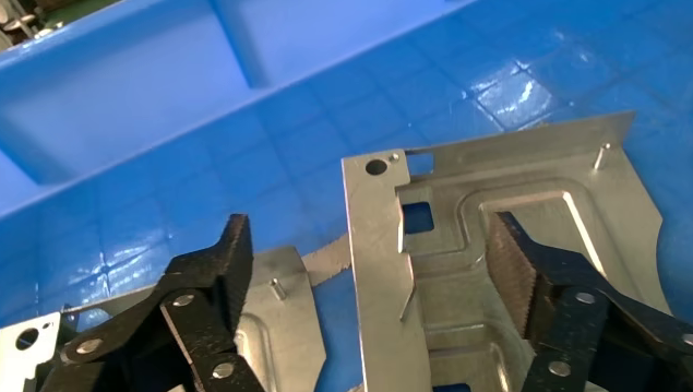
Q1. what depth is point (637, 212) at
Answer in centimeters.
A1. It's 26 centimeters away.

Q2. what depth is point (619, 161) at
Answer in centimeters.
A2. It's 28 centimeters away.

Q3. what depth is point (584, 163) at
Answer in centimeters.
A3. It's 28 centimeters away.

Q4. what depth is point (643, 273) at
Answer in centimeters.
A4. It's 24 centimeters away.

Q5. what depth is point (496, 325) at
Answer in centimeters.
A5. It's 23 centimeters away.

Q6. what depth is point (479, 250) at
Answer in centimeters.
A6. It's 25 centimeters away.

